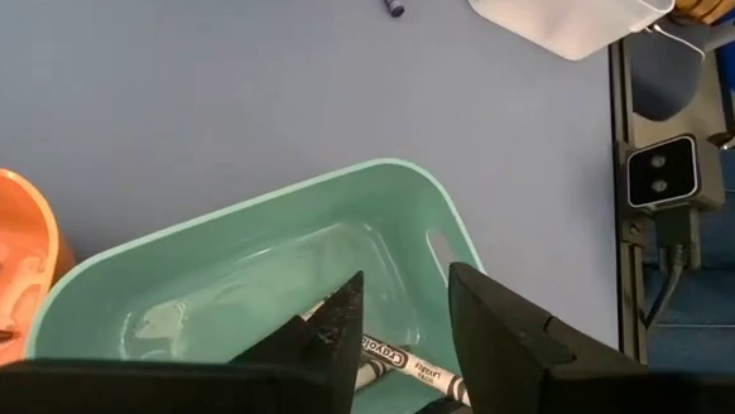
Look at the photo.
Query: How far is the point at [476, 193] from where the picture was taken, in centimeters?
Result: 26.0cm
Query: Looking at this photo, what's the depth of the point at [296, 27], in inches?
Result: 9.7in
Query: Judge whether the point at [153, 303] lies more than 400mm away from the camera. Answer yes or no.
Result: no
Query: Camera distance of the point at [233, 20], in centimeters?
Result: 23.1cm
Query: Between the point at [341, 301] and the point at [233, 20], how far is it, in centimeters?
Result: 20.9cm
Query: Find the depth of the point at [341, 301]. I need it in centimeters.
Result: 8.0cm
